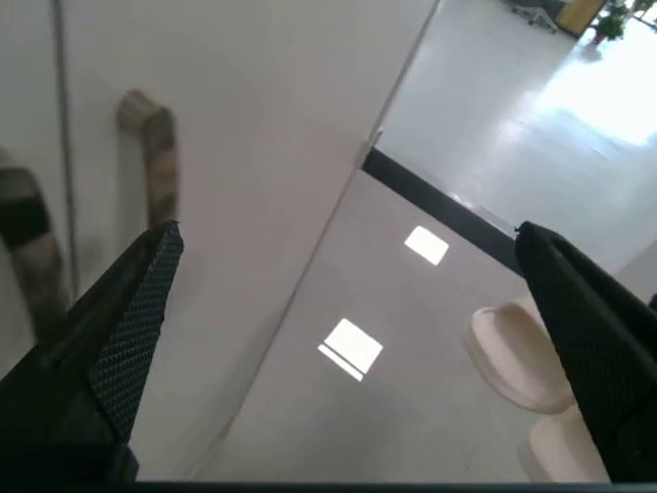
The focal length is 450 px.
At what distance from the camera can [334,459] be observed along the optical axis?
0.827 meters

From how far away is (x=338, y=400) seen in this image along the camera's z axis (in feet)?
2.943

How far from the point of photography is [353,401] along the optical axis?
2.975 ft

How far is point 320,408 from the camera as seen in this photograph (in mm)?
888

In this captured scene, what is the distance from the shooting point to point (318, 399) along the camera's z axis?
90.4 centimetres
